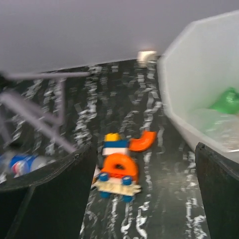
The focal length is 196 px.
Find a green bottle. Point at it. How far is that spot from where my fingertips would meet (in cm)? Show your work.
Where the fingertips would meet: at (145, 147), depth ~ 14.9 cm
Green bottle: at (229, 101), depth ~ 42.6 cm
Forward = object depth - fingertip depth = 42.6 - 14.9 = 27.7 cm
Right of the fingertips ~ 18.1 cm
Down from the fingertips ~ -6.4 cm
Distance = sqrt(forward**2 + right**2 + down**2) = sqrt(27.7**2 + 18.1**2 + (-6.4)**2) = 33.7 cm
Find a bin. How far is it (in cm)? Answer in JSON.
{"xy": [206, 59], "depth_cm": 36.4}
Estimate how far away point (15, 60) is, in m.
0.715
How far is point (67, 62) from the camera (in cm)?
71.6
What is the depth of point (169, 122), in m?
0.561
